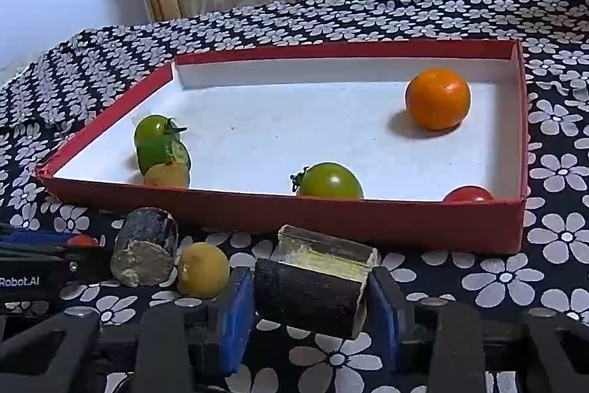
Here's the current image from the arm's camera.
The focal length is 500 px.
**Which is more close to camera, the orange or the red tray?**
the orange

